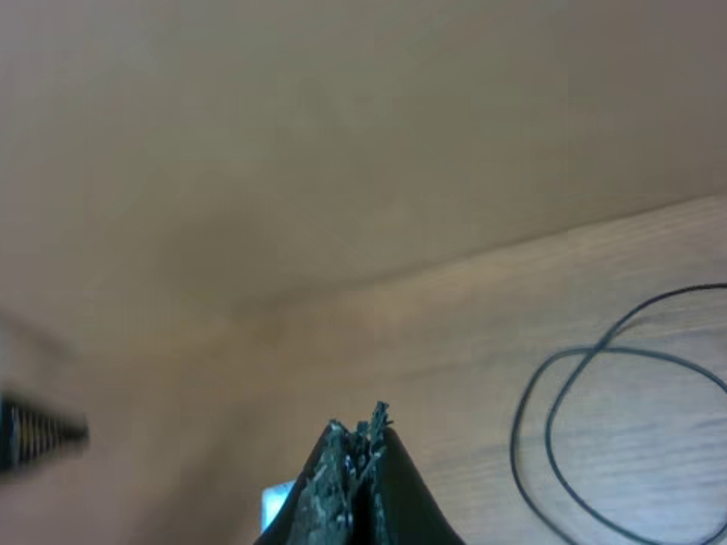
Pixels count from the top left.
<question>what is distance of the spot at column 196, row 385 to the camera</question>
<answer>0.819 m</answer>
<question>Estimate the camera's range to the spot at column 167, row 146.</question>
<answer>0.590 m</answer>
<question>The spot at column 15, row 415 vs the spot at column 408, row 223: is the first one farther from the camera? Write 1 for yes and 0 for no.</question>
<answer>0</answer>
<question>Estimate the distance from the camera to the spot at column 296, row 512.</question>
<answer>0.061 m</answer>
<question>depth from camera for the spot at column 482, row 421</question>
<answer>0.548 m</answer>
